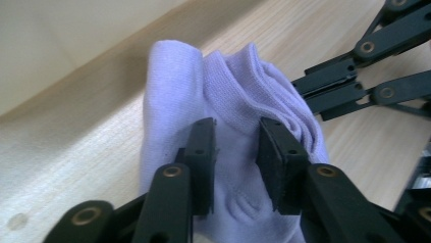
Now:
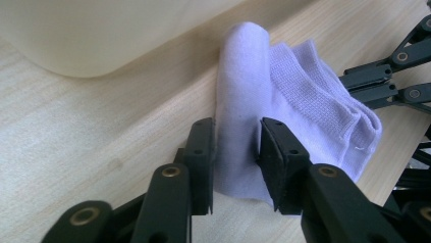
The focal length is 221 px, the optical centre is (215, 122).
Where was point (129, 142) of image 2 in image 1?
[38, 191]
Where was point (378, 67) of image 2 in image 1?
[340, 64]
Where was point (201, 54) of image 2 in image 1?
[127, 76]
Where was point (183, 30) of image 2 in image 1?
[95, 53]
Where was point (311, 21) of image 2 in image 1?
[269, 18]
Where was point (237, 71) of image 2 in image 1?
[151, 95]
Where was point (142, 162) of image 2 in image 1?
[54, 213]
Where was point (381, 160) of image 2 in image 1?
[377, 170]
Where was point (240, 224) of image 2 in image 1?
out of view
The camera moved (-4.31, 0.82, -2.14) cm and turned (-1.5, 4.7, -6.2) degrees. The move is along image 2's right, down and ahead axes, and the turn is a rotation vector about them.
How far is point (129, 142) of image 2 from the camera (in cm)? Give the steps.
In image 1: (38, 191)
Lens distortion: small
Without the rotation = (38, 191) rotated by (1.5, -4.7, 6.2) degrees = (1, 168)
Shift in x = 1 − 129 = -128 px
Pixels from centre = 1 − 215 = -214 px
Depth = (focal length × move right − pixels from centre × move ahead) ÷ shift = (221 × (-4.31) − (-214) × (-2.14)) ÷ (-128) = (-952.51 − 457.96) ÷ (-128) = -1410.47 ÷ (-128) = 11.0 cm
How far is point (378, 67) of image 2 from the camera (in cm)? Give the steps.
In image 1: (340, 64)
Lens distortion: small
Without the rotation = (340, 64) rotated by (1.5, -4.7, 6.2) degrees = (323, 73)
Shift in x = 323 − 378 = -55 px
Pixels from centre = 323 − 215 = 108 px
Depth = (focal length × move right − pixels from centre × move ahead) ÷ shift = (221 × (-4.31) − 108 × (-2.14)) ÷ (-55) = (-952.51 − (-231.12)) ÷ (-55) = -721.39 ÷ (-55) = 13.1 cm
